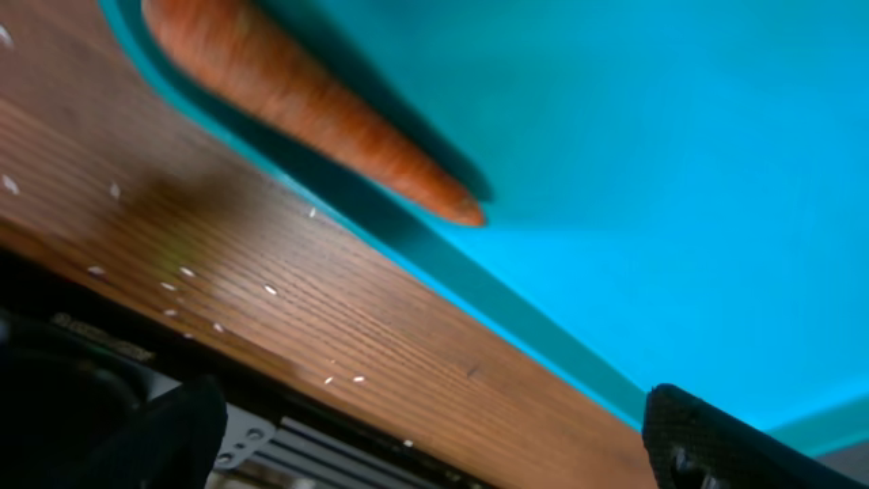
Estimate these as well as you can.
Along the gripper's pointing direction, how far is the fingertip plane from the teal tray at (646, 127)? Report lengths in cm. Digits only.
9.2
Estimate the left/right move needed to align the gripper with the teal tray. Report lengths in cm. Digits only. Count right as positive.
7.8
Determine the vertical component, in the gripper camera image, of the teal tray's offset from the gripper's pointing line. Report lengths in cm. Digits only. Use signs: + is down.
-4.1
